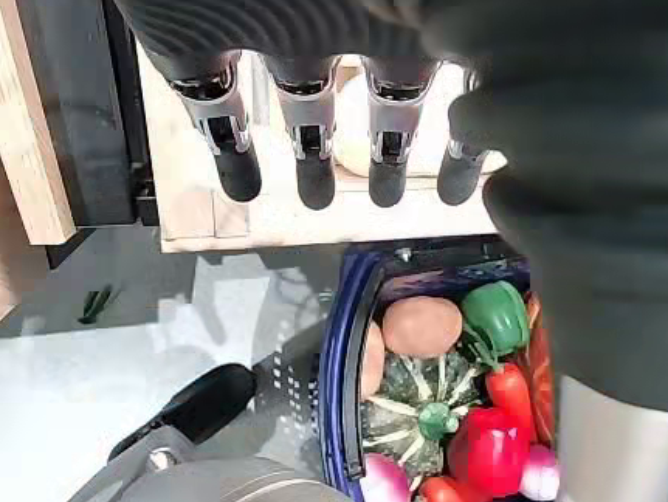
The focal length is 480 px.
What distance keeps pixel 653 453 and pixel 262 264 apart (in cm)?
65.5

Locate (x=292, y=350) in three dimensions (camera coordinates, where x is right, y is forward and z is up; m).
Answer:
(-0.060, 0.682, -0.143)

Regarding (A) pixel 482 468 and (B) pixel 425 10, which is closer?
(B) pixel 425 10

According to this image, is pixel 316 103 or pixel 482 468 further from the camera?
pixel 482 468

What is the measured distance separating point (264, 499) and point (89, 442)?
530mm

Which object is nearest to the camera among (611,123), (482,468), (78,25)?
(611,123)

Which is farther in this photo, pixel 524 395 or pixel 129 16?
pixel 524 395

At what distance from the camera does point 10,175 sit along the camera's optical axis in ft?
0.81

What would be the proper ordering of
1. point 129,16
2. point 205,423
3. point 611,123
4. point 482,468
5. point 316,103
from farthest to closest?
point 205,423 > point 482,468 > point 316,103 > point 129,16 > point 611,123

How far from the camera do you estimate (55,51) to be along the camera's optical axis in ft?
0.77

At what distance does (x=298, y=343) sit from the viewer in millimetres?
687

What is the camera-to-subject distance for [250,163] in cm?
16.1

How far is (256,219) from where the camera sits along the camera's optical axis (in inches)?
9.91

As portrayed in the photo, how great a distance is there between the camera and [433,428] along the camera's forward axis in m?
0.51

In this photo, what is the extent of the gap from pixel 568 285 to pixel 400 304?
441 millimetres

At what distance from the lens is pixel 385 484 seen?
1.528ft

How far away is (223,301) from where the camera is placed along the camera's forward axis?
672 mm

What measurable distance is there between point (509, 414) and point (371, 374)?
6.32 inches

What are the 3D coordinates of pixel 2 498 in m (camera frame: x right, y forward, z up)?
(-0.398, 0.574, -0.298)

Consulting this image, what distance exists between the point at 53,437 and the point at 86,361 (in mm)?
99

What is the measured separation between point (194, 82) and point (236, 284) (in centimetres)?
58.4

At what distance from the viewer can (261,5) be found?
0.07 metres

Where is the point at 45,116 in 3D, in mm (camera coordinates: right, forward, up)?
(-137, 248, 62)
